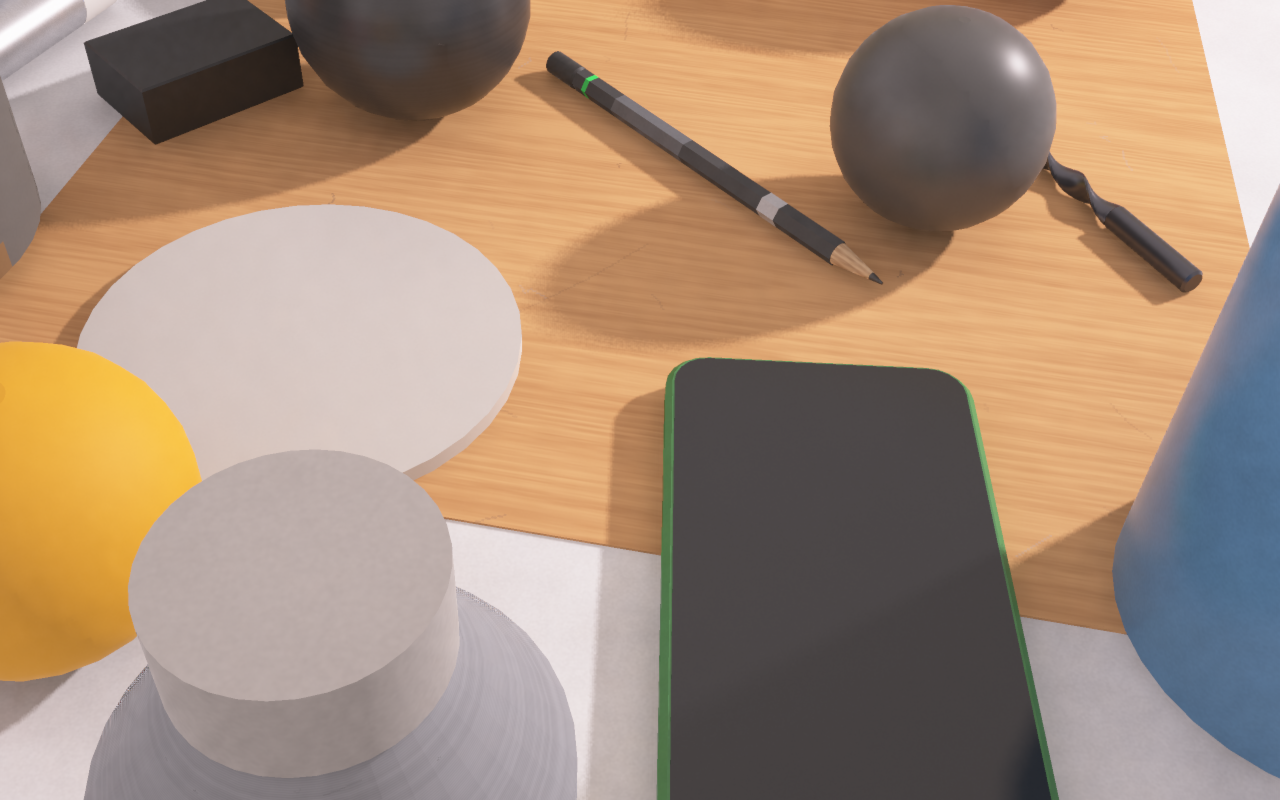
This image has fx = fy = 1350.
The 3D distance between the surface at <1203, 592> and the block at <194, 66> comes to 286 mm.
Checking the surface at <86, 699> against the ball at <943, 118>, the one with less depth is the surface at <86, 699>.
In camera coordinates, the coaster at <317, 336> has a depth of 314 mm.
